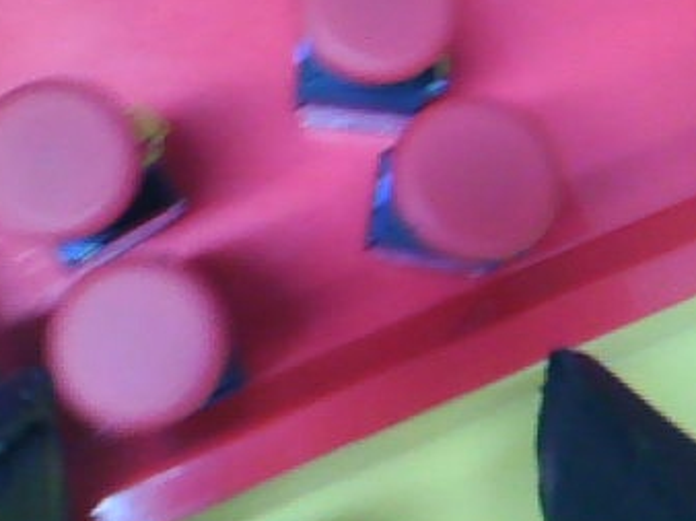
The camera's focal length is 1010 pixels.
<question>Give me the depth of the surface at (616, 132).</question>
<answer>0.312 metres.</answer>
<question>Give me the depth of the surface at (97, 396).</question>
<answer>0.219 metres.</answer>
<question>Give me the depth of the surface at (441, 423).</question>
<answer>0.300 metres.</answer>
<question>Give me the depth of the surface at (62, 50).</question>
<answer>0.301 metres.</answer>
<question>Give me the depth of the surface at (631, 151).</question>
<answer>0.311 metres.</answer>
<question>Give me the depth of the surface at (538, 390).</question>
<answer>0.303 metres.</answer>
